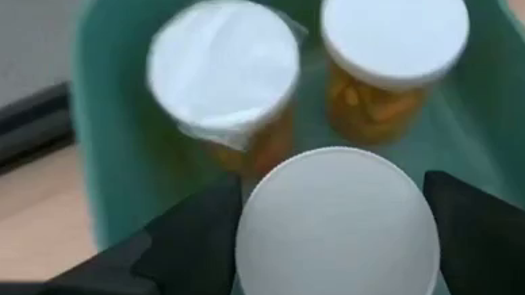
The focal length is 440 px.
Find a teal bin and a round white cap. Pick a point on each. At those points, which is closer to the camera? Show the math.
Teal bin: pixel (504, 133), depth ≈ 17.1 cm
Round white cap: pixel (225, 49), depth ≈ 12.7 cm
Comparison: 12.7 < 17.1
Answer: round white cap
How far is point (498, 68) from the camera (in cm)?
16.4
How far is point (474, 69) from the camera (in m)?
0.177
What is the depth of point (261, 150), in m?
0.161
